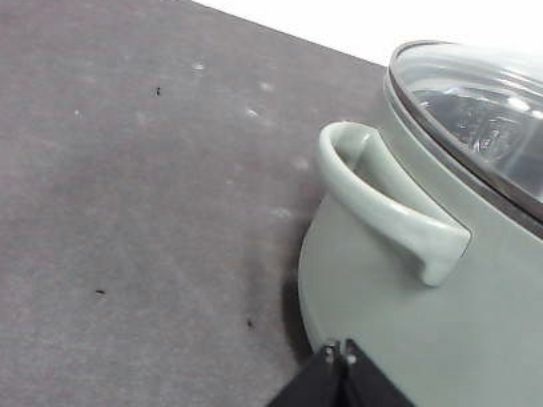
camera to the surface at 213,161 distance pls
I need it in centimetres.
43.5
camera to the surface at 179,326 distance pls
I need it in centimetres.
29.1
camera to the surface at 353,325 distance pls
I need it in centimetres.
24.6
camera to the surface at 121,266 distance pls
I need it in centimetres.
31.5
